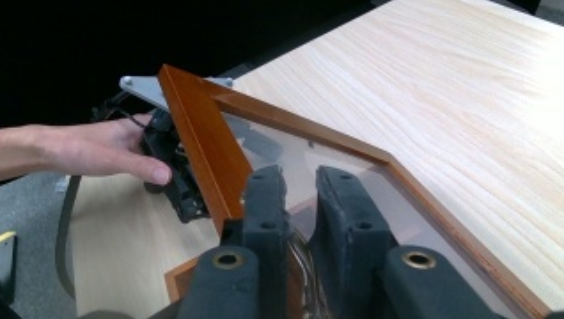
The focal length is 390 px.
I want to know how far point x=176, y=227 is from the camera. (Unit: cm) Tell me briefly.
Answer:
The estimated depth of point x=176, y=227 from the camera is 38.9 centimetres.
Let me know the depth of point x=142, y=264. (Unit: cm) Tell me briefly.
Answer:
Point x=142, y=264 appears at a camera distance of 36.8 centimetres.
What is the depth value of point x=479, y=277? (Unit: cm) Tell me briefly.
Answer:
Seen from the camera, point x=479, y=277 lies at a depth of 25.6 centimetres.
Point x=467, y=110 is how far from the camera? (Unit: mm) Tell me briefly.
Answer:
Point x=467, y=110 sits 404 millimetres from the camera.
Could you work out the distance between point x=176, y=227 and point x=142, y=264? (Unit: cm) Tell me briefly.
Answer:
The vector from point x=176, y=227 to point x=142, y=264 has a length of 4.8 centimetres.
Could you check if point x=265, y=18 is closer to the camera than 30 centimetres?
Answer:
No.
